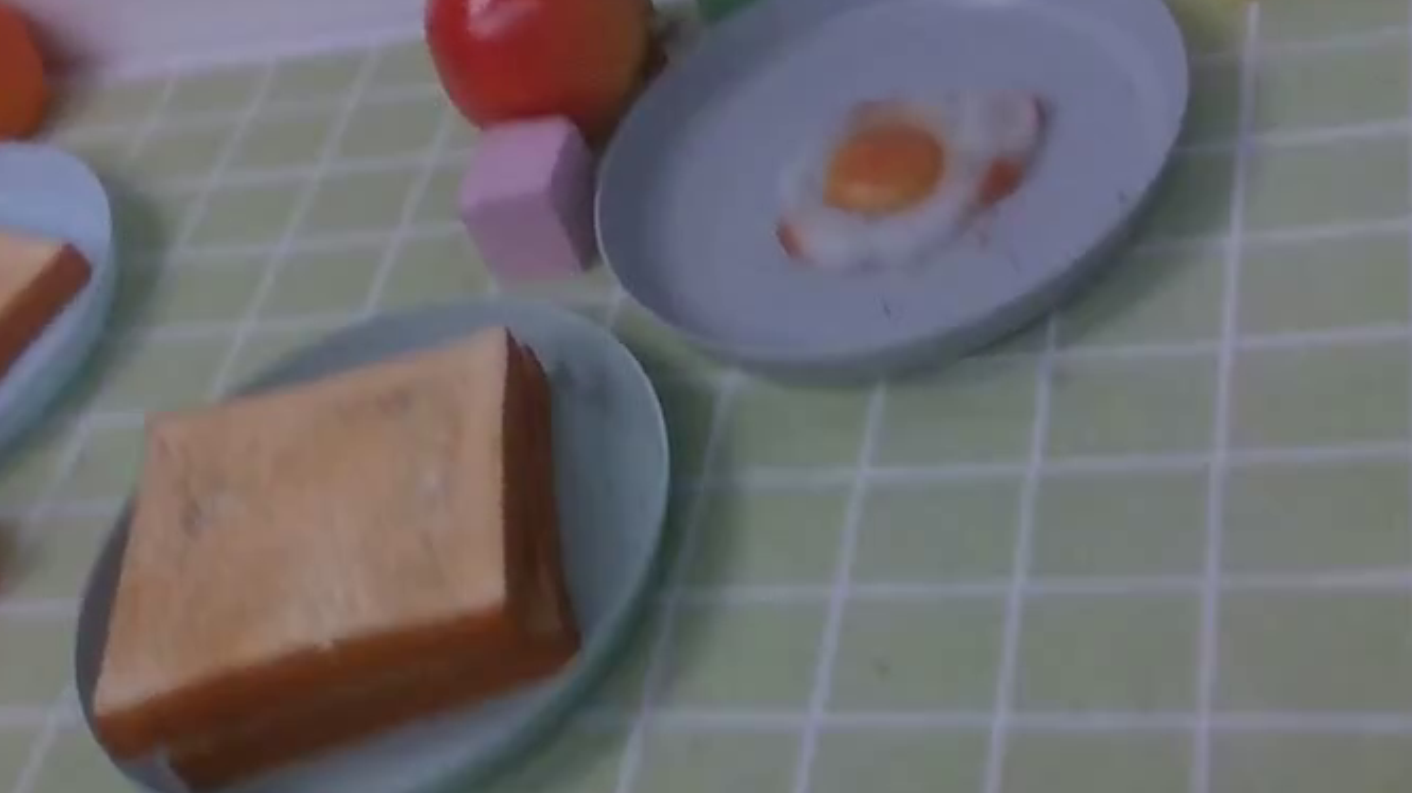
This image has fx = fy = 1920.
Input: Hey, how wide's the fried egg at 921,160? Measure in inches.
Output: Around 3.0 inches across.
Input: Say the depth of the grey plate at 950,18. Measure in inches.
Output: It's roughly 25.2 inches from the lens.
